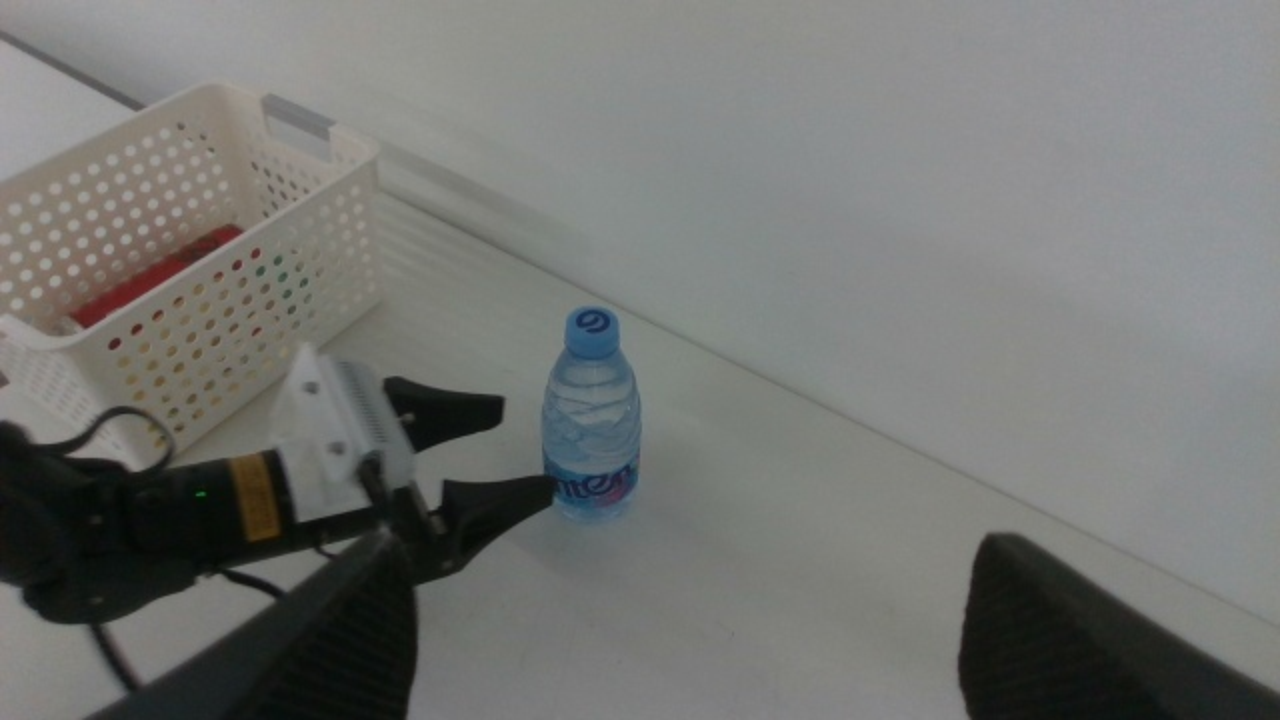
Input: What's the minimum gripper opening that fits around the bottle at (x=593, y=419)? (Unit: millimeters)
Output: I'd say 61 millimeters.
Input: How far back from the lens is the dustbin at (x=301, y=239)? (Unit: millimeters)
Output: 634 millimeters from the camera.
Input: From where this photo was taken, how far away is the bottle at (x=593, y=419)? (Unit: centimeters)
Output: Close to 54.5 centimeters.
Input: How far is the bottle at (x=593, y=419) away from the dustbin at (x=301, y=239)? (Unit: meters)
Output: Estimated: 0.256 meters.
